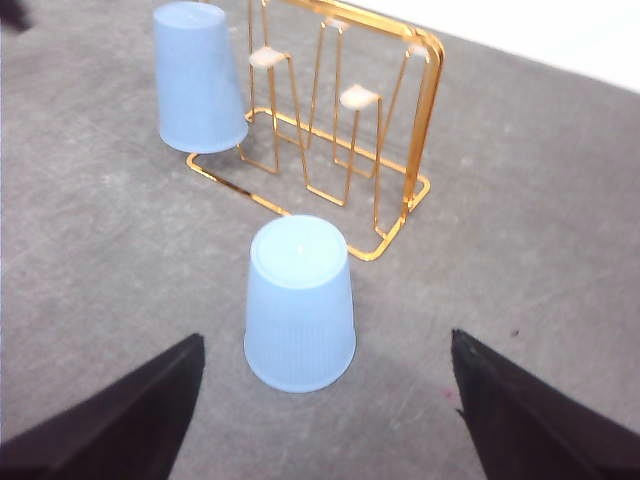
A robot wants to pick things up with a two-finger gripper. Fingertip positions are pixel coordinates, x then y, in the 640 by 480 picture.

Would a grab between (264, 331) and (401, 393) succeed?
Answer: No

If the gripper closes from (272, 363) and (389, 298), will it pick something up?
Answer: No

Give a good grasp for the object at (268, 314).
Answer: [[230, 294], [366, 290]]

